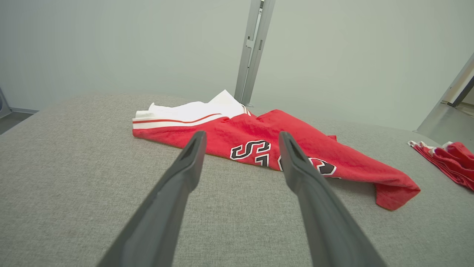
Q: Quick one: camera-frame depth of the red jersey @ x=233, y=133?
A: approximately 0.296 m
